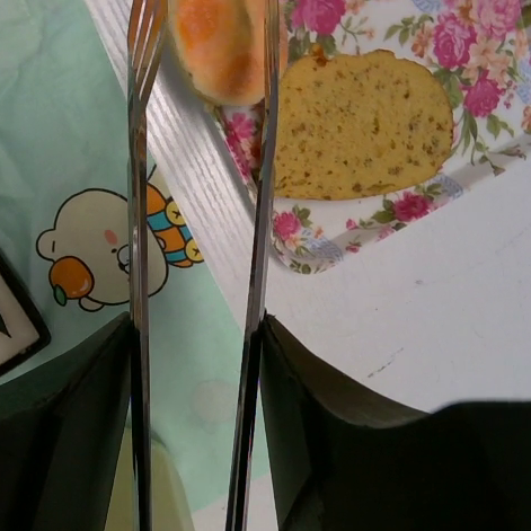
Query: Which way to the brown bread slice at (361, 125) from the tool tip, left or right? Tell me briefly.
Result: Right!
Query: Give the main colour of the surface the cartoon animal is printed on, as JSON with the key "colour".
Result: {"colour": "pale green"}
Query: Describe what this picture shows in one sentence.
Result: A gripper with two long metal prongs is held over a floral tray with bread-like food on it, beside a pale green surface printed with a cartoon animal.
